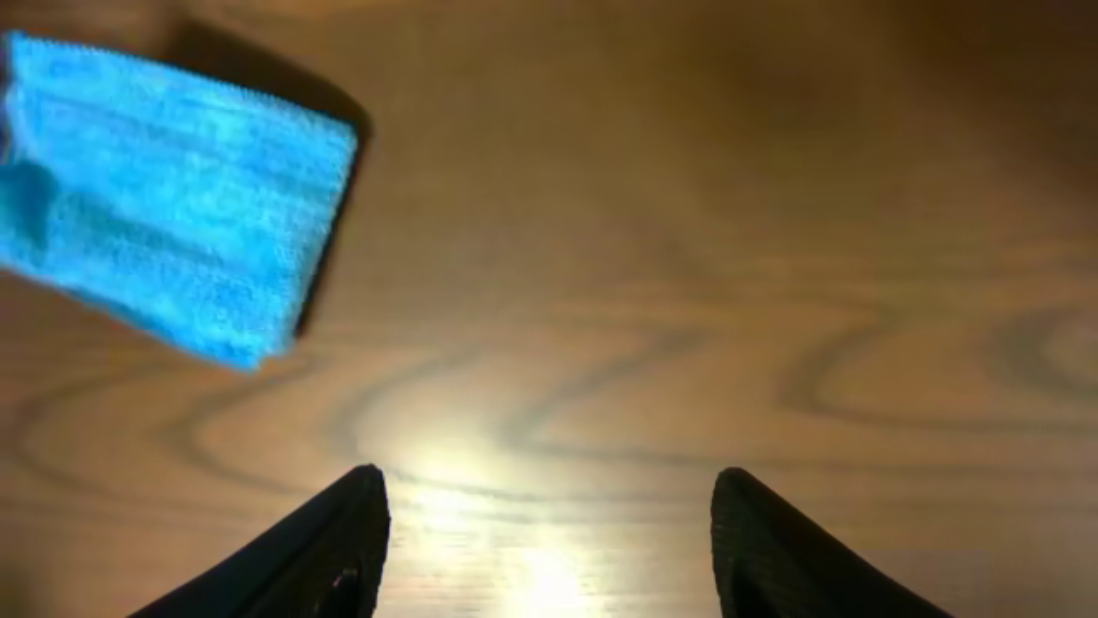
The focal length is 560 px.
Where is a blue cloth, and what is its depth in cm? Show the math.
Location: (174, 174)
Edges: (116, 314), (188, 74)
Span in the image = sqrt((188 - 116)**2 + (314 - 74)**2) = 251 px
Actual span ~ 11.8 cm
Distance = focal length * actual span / span in the image = 560 * 11.8 / 251 = 26.3 cm
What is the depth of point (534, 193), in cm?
27.7
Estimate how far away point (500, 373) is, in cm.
28.3
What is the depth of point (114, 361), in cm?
31.5
